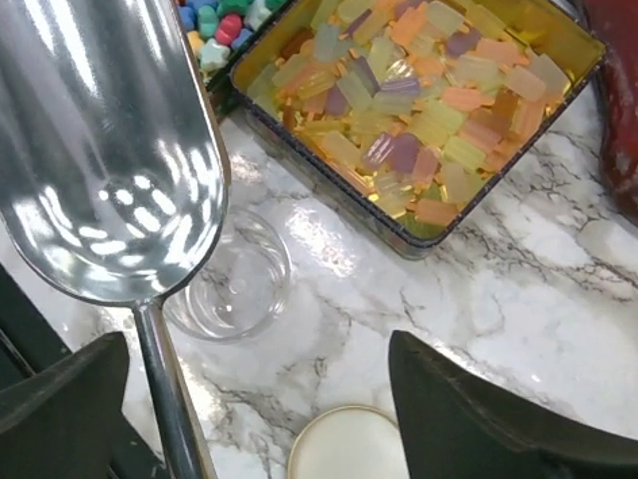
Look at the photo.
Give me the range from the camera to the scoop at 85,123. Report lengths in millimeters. 122 mm
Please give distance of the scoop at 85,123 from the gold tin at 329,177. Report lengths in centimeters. 22.1 cm
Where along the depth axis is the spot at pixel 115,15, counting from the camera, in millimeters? 119 mm
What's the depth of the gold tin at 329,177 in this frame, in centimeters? 33.4 cm
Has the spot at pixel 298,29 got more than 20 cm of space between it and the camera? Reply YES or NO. YES
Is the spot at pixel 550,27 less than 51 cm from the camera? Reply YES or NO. YES
